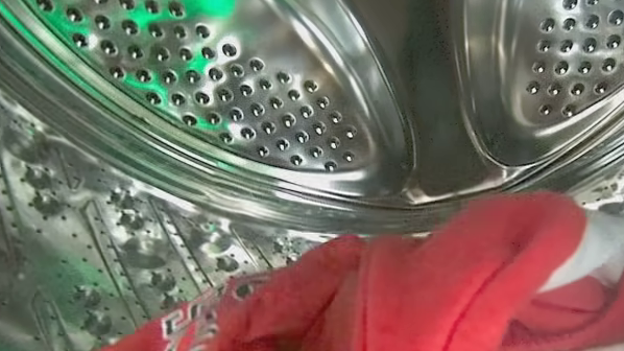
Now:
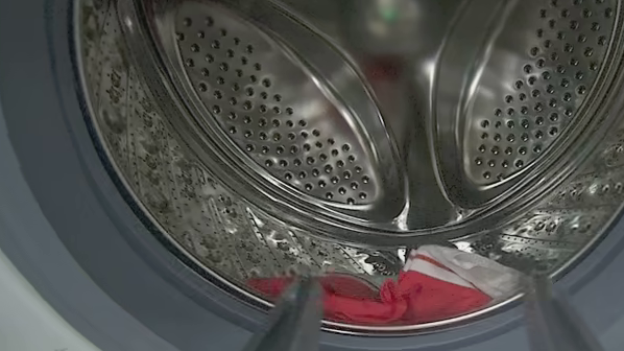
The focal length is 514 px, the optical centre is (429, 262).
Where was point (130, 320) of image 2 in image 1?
out of view
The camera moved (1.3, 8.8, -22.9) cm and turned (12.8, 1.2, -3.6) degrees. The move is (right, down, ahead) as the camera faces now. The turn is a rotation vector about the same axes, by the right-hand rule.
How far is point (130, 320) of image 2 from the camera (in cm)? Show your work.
Same point in image 1: out of view, so can't triangulate
Depth by eye ≈ 25.0 cm
